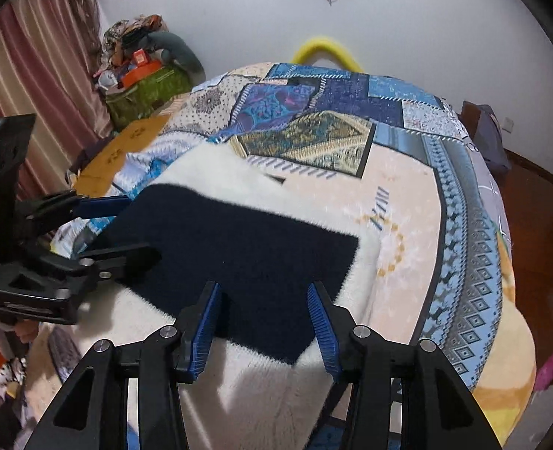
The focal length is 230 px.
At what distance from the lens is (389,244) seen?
17.5 centimetres

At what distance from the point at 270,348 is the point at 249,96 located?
0.590m

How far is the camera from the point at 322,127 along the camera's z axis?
12.00 inches

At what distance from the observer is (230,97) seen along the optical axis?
54.6cm

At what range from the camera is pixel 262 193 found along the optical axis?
0.632 feet

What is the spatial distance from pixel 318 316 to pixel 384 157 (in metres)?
0.228

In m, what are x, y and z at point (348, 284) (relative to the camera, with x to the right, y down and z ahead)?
(0.042, 0.034, 0.126)

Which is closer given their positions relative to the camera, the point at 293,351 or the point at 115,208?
the point at 293,351

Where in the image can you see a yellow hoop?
(325, 47)

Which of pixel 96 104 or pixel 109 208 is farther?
pixel 96 104

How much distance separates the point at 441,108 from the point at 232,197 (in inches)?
21.67

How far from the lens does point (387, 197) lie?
206 mm

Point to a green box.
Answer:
(152, 94)

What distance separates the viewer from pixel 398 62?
2.955 ft

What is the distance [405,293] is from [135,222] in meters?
0.233

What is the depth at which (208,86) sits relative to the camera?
0.600m

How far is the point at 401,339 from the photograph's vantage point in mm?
149

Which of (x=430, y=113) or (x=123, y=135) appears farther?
(x=123, y=135)

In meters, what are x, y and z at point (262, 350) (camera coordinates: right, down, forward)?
(-0.006, 0.061, 0.100)
